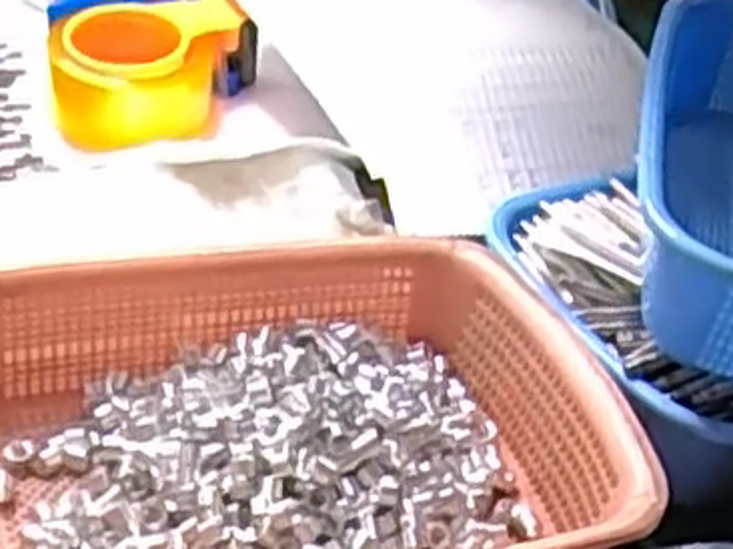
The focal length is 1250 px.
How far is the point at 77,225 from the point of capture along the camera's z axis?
0.700m

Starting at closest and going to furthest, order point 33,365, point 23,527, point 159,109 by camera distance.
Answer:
point 23,527 < point 33,365 < point 159,109

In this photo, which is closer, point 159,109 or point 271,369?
point 271,369

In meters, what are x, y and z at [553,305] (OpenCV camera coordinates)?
(0.094, 0.016, 0.624)

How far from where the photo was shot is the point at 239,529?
1.674 ft

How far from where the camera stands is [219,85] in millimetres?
860

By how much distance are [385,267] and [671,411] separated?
15.9 centimetres

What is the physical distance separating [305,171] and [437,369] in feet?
0.538

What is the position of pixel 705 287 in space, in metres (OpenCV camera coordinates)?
(0.147, 0.006, 0.540)

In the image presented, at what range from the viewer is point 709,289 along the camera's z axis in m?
0.536

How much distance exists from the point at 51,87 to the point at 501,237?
30.1cm

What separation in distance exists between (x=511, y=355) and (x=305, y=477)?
13.8 cm

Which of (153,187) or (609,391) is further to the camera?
(153,187)

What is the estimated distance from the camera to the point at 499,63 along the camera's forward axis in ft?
2.670

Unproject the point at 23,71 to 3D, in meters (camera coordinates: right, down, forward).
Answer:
(-0.205, -0.121, 0.764)

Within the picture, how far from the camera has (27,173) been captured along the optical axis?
2.294 ft

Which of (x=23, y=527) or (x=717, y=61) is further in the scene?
(x=717, y=61)

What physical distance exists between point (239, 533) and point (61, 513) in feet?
0.256

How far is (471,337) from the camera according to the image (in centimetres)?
63.6

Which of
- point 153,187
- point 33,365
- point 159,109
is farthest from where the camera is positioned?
point 159,109

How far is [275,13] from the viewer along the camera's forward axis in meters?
1.037

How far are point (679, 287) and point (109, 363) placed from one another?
27.0cm

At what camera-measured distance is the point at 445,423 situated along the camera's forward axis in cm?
61.6
